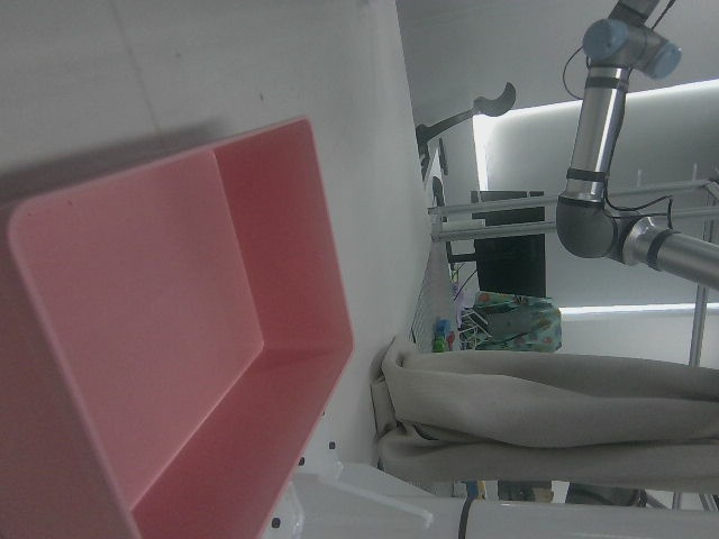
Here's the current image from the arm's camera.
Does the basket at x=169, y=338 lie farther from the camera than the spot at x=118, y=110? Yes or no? yes
